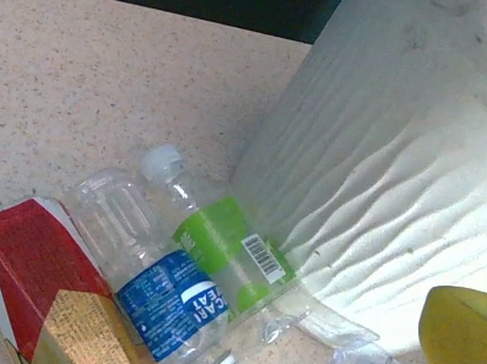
Input: Knock the green bottle at x=230, y=251 into the red bottle at x=49, y=313: which way does the red bottle at x=49, y=313 go on camera, left or right?
Output: Left
Input: If only the left half of the picture were kept, would the blue bottle at x=168, y=297 be cropped out?
Output: No
Input: To move the view from the red bottle at x=49, y=313 over to the green bottle at x=230, y=251, should the frame pan right or left?
Output: Right
Input: If the photo were a map with north at the top, would the red bottle at x=49, y=313 be north of the green bottle at x=230, y=251?
Output: No
